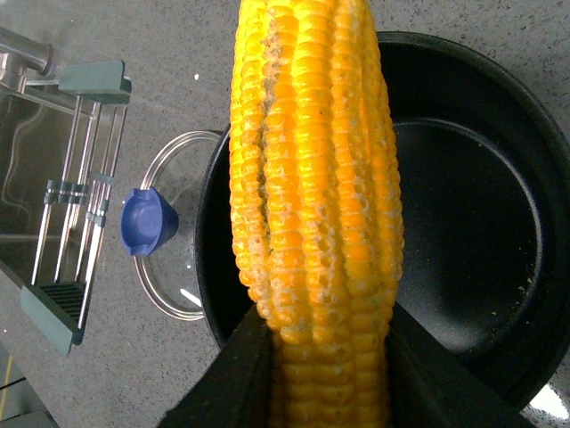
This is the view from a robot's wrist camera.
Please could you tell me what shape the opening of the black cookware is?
It is round.

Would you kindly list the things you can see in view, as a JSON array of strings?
["ear of corn", "black pot", "clear round lid with a blue knob", "metal rack with grey-green ends", "sink", "speckled grey countertop", "black gripper"]

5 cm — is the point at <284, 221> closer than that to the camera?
no

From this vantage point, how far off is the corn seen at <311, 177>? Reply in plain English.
The range from the camera to the corn seen at <311, 177> is 7.9 cm.

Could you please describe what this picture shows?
A gripper is holding a yellow ear of corn above a black pot on a speckled grey countertop, with a clear lid with a blue knob and a sink with a metal rack nearby.

